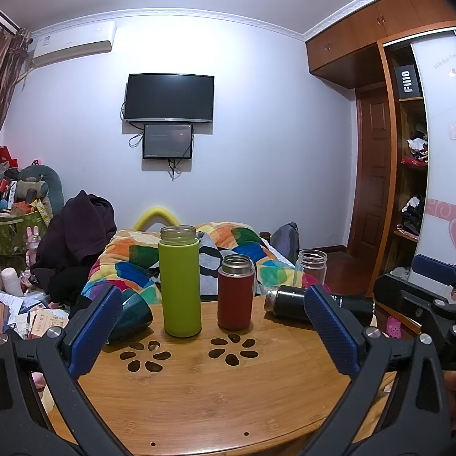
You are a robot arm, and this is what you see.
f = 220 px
Q1. Which half of the photo could you skip when looking for the dark teal cup located at [132, 316], left or right?
A1. right

Q2. In the camera image, which way should you not move to go from the shorter red cup located at [236, 292] toward the dark teal cup located at [132, 316], left or right?
A2. right

